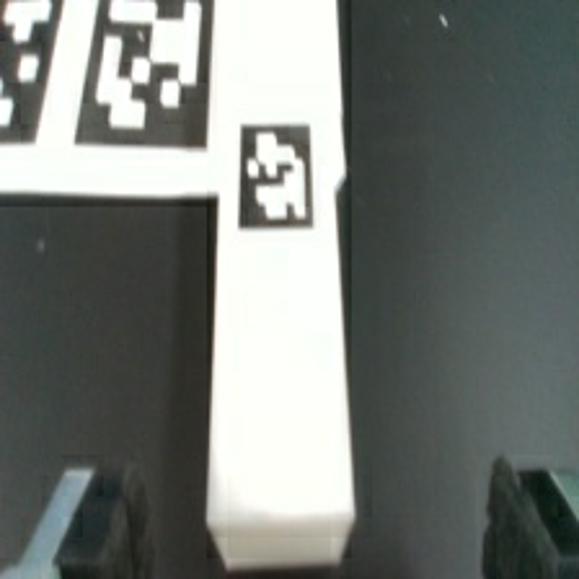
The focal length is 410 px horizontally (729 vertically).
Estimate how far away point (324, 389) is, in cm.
9.1
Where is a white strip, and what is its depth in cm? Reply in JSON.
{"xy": [63, 99], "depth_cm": 15.5}
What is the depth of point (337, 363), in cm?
9.3
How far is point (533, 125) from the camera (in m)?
0.15
